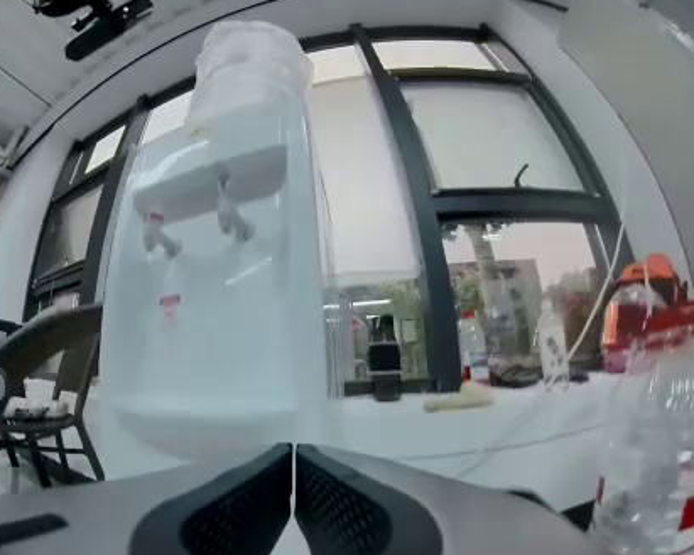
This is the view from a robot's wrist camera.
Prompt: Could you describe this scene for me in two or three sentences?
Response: A white water dispenser with two taps stands in front of dark-framed windows in a bright room. Bottles and other small items sit along the white windowsill to its right, and a dark chair is on the left. The tips of a gripper show at the bottom of the view.

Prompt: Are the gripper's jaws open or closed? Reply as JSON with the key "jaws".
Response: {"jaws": "closed"}

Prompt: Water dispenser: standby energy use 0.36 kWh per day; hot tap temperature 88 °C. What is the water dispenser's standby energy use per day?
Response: The water dispenser's standby energy use is 0.36 kWh per day.

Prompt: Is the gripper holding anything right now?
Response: No, the gripper's jaws are together and nothing is held between them.

Prompt: In this picture, how far from the camera is the spot at pixel x=377, y=378?
Response: 26.5 inches

Prompt: Between the dispenser located at x=206, y=306 and the spot at pixel x=416, y=203, which is further from where the shot was taken?
Response: the spot at pixel x=416, y=203

